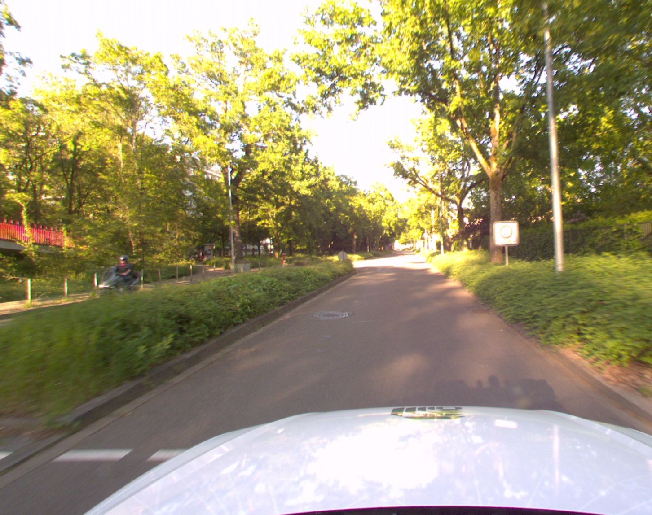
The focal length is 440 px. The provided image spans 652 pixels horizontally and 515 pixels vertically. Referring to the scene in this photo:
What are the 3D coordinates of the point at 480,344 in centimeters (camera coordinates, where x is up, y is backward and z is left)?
(-135, -647, -242)

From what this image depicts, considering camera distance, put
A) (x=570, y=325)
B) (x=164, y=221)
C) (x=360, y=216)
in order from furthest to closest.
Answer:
(x=360, y=216) → (x=164, y=221) → (x=570, y=325)

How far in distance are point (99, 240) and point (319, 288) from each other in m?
15.2

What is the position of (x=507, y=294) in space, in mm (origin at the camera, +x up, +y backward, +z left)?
(-741, -8025, -3561)

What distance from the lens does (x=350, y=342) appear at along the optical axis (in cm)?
724

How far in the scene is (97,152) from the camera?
4355 cm

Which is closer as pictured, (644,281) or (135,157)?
(644,281)

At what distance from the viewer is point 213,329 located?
741 cm

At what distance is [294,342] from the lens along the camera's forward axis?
7477 mm

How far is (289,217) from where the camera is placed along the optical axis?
54279 mm

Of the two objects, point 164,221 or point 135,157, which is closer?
point 164,221

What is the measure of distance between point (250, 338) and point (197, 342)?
51.7 inches

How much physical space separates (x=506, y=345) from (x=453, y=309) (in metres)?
3.91

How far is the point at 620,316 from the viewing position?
14.6 ft

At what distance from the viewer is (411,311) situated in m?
10.3

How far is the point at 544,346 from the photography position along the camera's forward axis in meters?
5.88

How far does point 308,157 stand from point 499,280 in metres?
40.0

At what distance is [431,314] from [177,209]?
2689 cm

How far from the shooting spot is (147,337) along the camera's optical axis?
5.93 metres

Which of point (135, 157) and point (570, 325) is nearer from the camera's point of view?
point (570, 325)

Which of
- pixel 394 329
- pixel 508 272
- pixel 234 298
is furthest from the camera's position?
pixel 508 272

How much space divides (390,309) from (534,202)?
25.9 meters

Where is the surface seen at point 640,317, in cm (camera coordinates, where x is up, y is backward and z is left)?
(-66, -414, -340)
